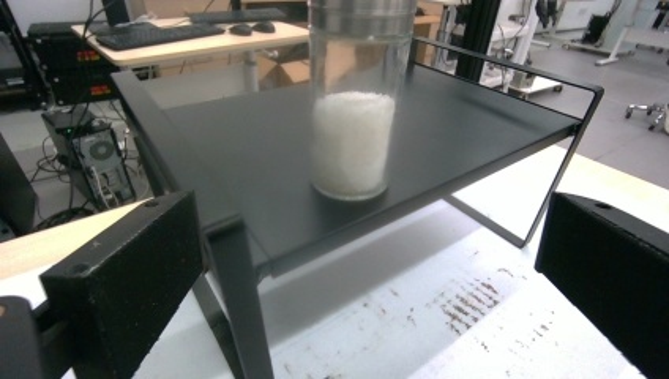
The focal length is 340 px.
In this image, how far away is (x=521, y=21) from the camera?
2.60 metres

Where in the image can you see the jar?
[352,103]

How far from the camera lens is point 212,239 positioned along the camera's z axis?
0.12m

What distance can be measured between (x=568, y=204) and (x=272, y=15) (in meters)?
1.83

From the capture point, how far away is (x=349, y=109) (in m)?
0.16

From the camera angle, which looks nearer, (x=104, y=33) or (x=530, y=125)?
(x=530, y=125)

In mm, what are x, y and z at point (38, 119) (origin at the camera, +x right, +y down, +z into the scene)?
(-1855, -444, 2128)

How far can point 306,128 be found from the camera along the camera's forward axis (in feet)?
0.86

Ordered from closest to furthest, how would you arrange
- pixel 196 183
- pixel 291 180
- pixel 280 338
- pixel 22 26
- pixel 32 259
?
pixel 196 183 → pixel 291 180 → pixel 280 338 → pixel 32 259 → pixel 22 26

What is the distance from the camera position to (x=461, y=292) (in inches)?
12.88

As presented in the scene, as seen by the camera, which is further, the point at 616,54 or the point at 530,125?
the point at 616,54

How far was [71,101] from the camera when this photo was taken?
2.29 meters

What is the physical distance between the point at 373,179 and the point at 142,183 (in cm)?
168.0

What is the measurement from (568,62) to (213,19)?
3.94m

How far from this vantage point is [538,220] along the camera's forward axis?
1.175 ft

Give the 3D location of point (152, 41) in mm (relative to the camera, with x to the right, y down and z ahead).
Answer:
(-629, -511, 1171)

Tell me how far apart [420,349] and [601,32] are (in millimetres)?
5254

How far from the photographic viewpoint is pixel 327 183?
18.8 centimetres
